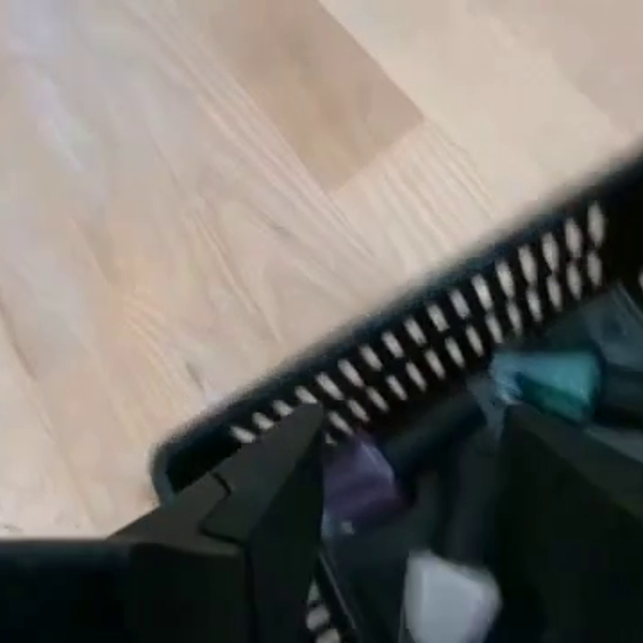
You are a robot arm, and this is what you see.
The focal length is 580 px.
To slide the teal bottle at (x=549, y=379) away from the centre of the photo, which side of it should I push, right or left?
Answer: left
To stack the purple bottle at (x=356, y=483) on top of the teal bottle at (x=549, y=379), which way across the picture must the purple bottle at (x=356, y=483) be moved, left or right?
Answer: right
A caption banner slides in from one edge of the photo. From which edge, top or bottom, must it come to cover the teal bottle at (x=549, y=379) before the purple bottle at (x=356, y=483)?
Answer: top
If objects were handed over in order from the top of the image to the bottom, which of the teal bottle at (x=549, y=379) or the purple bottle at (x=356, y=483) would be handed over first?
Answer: the teal bottle
